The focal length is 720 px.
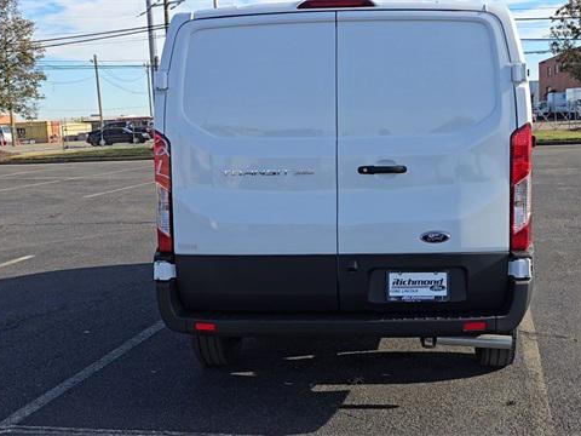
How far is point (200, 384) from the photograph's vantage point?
451 centimetres

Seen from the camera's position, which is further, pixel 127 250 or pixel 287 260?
pixel 127 250

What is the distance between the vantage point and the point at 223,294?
3911mm

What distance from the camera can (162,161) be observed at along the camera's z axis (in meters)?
3.87

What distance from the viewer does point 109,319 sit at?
19.8ft

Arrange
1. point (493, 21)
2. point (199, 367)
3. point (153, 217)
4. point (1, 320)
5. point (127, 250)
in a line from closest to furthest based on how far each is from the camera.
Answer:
point (493, 21) → point (199, 367) → point (1, 320) → point (127, 250) → point (153, 217)

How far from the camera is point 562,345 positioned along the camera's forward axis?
16.8 ft

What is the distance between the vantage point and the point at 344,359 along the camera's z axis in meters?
4.94

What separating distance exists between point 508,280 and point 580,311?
2519mm

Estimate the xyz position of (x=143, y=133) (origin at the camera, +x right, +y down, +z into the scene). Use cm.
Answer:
(-1040, -595, 5030)

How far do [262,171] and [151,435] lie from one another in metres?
1.51

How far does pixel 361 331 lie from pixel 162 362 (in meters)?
1.74

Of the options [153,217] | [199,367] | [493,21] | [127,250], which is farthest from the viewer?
[153,217]

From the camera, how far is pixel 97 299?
6.72 metres

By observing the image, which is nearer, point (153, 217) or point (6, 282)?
point (6, 282)

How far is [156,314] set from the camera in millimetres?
6102

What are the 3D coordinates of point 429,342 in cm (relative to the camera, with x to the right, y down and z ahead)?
(84, 75, 440)

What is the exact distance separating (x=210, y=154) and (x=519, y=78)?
163cm

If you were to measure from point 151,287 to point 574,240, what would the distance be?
5.33 m

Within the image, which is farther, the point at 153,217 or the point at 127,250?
the point at 153,217

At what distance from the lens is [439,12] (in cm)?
370

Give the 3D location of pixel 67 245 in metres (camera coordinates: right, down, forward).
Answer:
(-3.12, 0.38, 9.88)

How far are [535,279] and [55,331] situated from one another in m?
4.56
